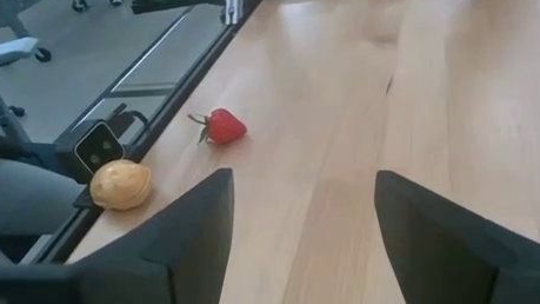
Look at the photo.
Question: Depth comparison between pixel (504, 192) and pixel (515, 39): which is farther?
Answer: Pixel (515, 39).

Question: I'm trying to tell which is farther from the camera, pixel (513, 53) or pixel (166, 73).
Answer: Pixel (166, 73).

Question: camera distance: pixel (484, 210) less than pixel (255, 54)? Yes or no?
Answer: Yes.

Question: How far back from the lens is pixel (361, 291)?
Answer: Approximately 23.1 cm.

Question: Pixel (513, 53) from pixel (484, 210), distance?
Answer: Approximately 19.3 cm.

